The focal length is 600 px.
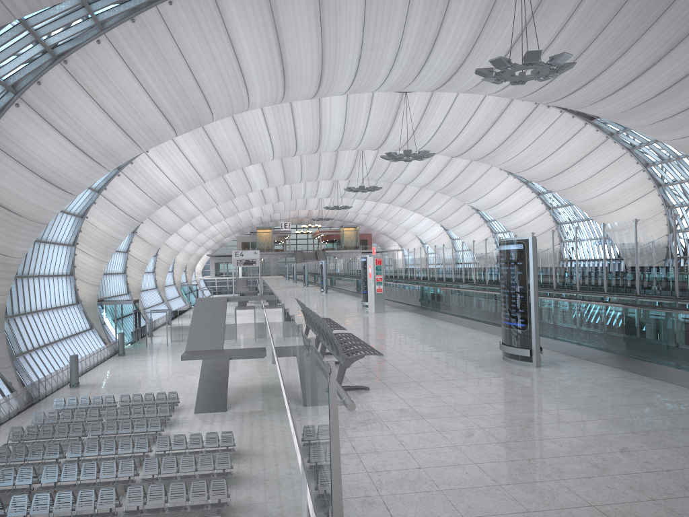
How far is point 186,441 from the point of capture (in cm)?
2076

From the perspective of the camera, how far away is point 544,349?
33.6 ft

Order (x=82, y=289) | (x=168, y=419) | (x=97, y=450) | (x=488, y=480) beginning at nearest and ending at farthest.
(x=488, y=480), (x=97, y=450), (x=168, y=419), (x=82, y=289)

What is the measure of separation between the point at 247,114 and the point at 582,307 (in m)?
37.4

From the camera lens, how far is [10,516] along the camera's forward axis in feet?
49.3

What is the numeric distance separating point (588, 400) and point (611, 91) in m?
32.1

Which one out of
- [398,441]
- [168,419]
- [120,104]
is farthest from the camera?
[120,104]

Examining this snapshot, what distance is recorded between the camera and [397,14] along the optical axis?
27.4m

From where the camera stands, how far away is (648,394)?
6645 mm

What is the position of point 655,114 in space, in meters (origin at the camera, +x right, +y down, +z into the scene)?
(18.40, -8.51, 35.35)

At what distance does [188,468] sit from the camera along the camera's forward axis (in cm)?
1806

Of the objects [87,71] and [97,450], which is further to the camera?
[87,71]

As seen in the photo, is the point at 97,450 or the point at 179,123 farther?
the point at 179,123

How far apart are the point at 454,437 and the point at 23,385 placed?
1249 inches

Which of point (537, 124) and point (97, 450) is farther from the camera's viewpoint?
point (537, 124)

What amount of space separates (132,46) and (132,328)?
1264 inches

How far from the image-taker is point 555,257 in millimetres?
13170

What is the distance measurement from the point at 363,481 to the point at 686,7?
103 feet

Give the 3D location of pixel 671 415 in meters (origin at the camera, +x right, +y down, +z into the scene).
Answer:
(3.16, 1.51, 5.77)

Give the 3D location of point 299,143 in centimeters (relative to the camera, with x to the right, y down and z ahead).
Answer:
(-364, -934, 4860)

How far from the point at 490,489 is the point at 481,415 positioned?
79.1 inches

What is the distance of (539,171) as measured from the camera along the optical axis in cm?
5295

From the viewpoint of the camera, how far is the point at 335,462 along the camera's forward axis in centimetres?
286
